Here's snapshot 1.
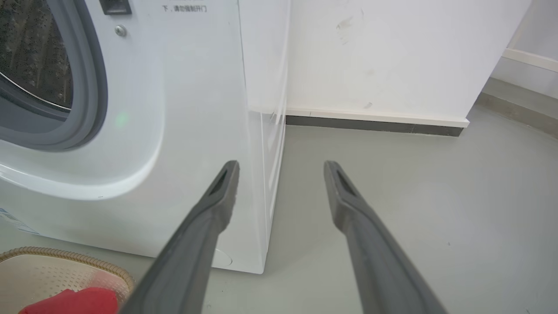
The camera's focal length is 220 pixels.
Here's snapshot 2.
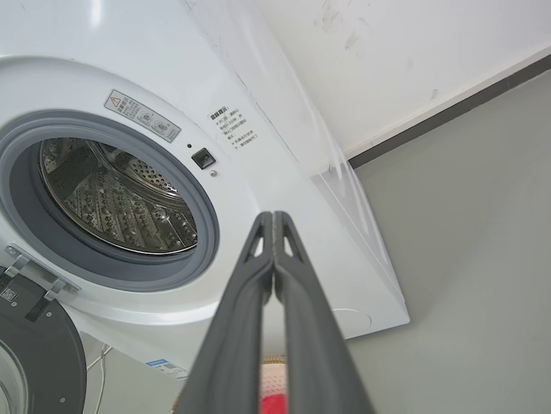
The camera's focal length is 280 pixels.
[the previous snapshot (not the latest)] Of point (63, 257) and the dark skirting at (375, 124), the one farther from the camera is the dark skirting at (375, 124).
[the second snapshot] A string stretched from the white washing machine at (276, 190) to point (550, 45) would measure 0.908 meters.
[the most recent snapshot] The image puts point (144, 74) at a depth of 0.268 meters.
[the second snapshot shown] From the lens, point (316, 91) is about 0.849 meters away.
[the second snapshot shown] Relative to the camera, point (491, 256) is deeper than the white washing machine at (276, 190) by 0.199 meters.
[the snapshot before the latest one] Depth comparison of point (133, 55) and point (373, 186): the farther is point (373, 186).
